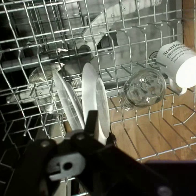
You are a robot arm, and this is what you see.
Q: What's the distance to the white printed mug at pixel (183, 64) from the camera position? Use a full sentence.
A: In camera coordinates, the white printed mug at pixel (183, 64) has a depth of 410 mm.
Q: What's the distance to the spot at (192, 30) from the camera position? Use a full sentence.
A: In camera coordinates, the spot at (192, 30) has a depth of 1072 mm.
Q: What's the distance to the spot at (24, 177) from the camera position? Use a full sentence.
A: In camera coordinates, the spot at (24, 177) has a depth of 88 mm.
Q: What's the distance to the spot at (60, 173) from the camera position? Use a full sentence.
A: In camera coordinates, the spot at (60, 173) has a depth of 116 mm.
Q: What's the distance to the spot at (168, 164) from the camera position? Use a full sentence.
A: In camera coordinates, the spot at (168, 164) has a depth of 93 mm.
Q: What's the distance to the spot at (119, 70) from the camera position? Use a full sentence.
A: In camera coordinates, the spot at (119, 70) has a depth of 530 mm.
